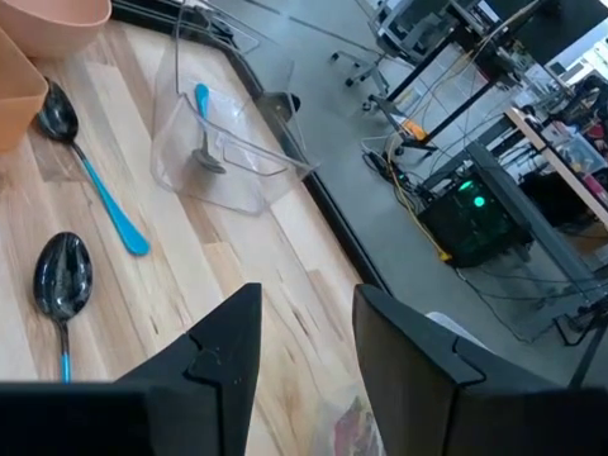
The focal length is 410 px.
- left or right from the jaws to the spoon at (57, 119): Left.
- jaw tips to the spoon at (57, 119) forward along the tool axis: 12 in.
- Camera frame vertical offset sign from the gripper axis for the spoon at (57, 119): Up.
